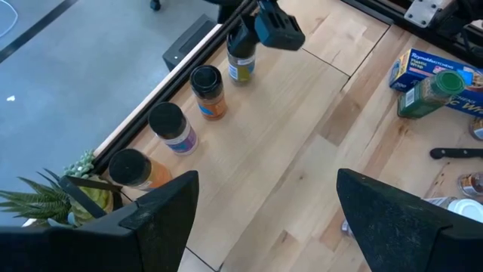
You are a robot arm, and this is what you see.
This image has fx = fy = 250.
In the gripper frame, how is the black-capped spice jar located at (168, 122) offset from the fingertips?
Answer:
10.4 cm left, then 3.0 cm down, then 19.7 cm forward
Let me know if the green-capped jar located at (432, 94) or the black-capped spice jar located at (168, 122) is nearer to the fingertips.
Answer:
the black-capped spice jar
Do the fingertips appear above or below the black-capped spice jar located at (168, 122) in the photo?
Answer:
below
